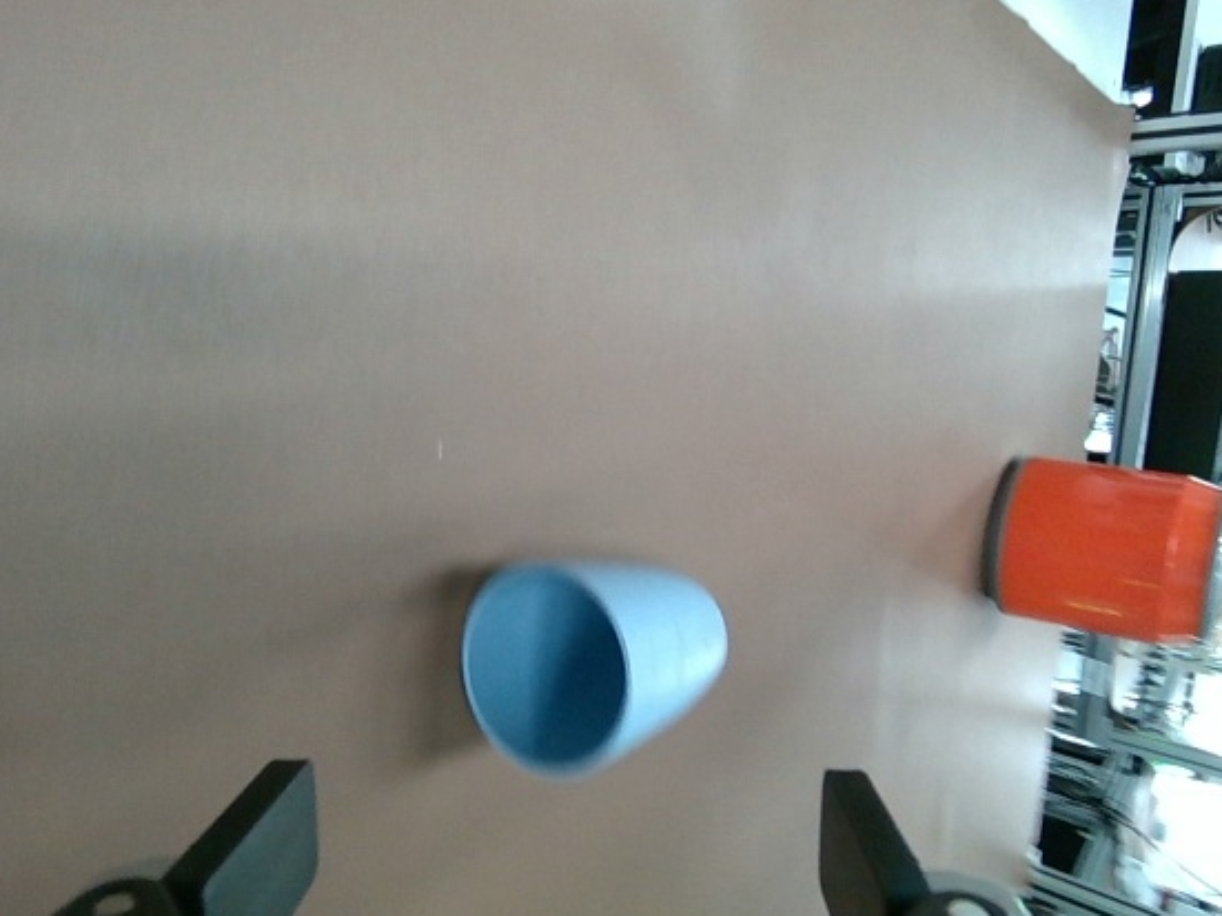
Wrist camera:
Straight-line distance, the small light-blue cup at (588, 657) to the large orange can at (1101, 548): 26.4 inches.
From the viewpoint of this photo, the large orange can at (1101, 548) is 33.0 inches away.
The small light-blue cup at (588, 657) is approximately 3.2 inches in width.
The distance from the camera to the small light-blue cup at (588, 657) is 14.7 inches.
